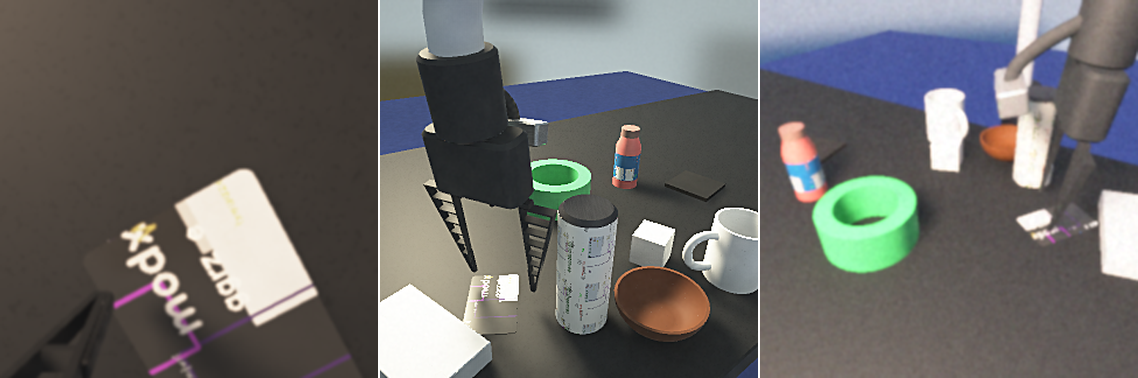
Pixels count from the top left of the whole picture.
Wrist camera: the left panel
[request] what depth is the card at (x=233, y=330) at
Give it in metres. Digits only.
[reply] 0.165
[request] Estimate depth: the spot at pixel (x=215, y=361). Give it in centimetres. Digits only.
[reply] 16.7
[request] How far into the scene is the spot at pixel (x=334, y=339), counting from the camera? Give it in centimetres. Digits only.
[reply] 16.5
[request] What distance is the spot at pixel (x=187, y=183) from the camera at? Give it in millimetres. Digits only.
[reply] 160
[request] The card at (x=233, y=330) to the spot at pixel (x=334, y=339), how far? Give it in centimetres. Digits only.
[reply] 3.0
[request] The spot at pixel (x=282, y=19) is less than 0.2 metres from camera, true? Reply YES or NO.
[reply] YES
